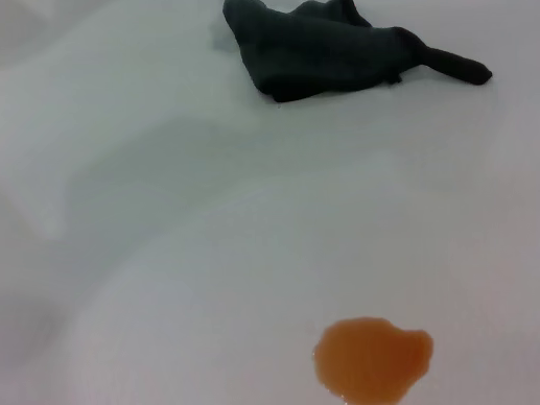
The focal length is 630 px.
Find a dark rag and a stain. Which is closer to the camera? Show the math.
Dark rag: at (304, 52), depth ≈ 43.1 cm
Stain: at (369, 360), depth ≈ 29.8 cm
Comparison: 29.8 < 43.1
Answer: stain
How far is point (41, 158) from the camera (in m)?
0.413
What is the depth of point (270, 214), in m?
0.363
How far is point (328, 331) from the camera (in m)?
0.310
